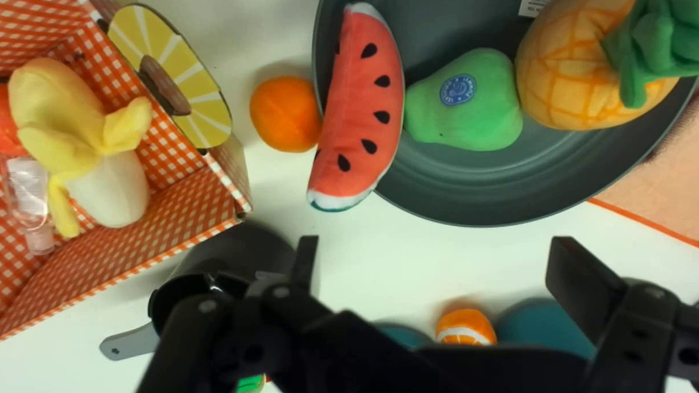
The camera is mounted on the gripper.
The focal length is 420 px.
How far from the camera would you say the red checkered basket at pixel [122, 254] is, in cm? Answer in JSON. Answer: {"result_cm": 31.0}
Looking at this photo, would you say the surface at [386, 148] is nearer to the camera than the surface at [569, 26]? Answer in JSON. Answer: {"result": false}
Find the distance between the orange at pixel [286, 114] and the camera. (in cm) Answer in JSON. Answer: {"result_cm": 29.3}
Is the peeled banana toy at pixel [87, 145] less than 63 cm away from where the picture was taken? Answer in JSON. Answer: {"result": true}
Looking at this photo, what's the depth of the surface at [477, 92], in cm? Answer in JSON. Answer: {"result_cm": 26.0}
